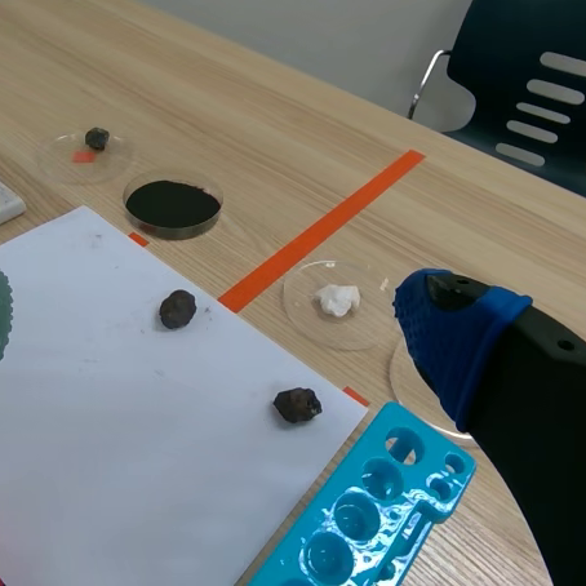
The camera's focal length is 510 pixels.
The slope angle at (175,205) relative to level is 1°.
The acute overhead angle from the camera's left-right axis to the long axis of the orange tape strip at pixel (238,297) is 53°.
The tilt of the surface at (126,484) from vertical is 90°.
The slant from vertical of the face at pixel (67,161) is 89°.
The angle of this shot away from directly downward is 43°.
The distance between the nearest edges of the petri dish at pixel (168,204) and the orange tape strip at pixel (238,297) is 6.0 centimeters.
